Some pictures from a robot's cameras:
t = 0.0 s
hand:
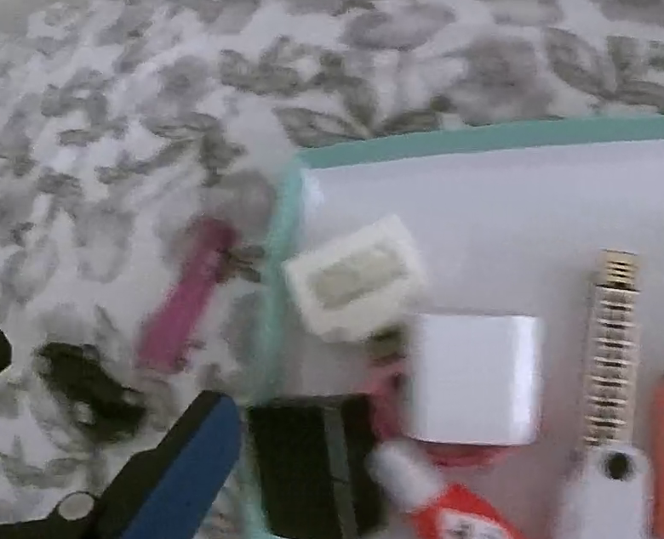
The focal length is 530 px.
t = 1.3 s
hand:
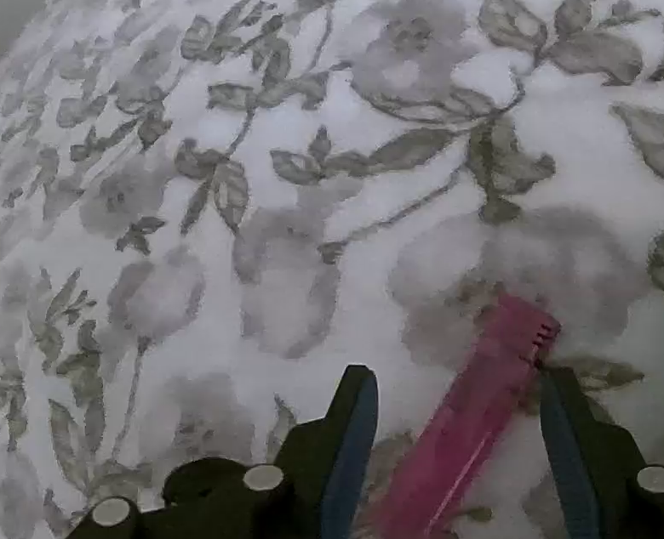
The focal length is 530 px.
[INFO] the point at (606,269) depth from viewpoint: 139mm
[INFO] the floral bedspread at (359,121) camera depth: 209mm
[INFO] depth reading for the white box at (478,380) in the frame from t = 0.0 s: 156mm
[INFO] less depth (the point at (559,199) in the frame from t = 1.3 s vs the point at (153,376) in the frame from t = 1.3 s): The point at (559,199) in the frame from t = 1.3 s
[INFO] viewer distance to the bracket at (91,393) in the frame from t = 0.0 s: 231mm
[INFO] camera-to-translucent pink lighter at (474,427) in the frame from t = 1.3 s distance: 138mm
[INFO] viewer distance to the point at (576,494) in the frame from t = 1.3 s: 70mm
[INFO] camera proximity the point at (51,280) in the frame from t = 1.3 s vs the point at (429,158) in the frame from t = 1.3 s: The point at (429,158) in the frame from t = 1.3 s
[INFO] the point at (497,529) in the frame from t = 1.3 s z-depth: 130mm
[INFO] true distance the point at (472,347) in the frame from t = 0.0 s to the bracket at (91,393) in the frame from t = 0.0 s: 182mm
